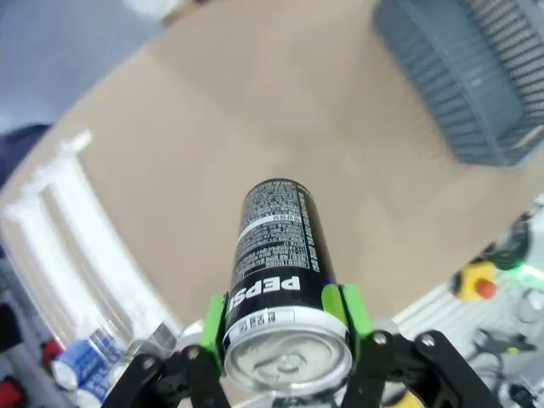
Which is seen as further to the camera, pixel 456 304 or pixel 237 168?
pixel 456 304

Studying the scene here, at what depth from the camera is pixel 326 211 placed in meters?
0.439

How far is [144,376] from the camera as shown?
8.7 cm

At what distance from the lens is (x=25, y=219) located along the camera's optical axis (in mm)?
444

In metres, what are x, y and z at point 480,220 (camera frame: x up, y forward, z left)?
(-0.001, 0.438, -0.339)

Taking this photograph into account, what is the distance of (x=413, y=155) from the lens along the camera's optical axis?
16.85 inches

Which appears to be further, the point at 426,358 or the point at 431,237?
the point at 431,237

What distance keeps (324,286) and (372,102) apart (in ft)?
1.243

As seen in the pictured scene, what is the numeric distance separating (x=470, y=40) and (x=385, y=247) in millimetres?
401

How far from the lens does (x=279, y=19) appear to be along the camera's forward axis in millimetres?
406

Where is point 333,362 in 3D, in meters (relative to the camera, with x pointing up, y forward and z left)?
(-0.056, 0.111, -0.022)

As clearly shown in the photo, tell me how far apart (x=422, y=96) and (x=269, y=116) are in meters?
0.238

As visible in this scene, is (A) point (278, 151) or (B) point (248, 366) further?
(A) point (278, 151)

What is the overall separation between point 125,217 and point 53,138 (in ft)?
0.686

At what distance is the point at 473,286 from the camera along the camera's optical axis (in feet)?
1.758

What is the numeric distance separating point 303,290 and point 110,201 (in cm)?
43.1

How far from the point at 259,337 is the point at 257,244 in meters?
0.054

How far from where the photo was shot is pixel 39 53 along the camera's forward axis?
3.126ft

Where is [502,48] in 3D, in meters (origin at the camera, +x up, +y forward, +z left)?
(0.304, 0.379, -0.399)

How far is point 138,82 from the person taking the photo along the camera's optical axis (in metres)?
0.419

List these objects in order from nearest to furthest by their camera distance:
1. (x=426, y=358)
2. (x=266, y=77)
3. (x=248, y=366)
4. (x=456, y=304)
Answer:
(x=426, y=358) < (x=248, y=366) < (x=266, y=77) < (x=456, y=304)

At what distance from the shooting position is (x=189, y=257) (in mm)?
450

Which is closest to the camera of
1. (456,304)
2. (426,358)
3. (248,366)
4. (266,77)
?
(426,358)
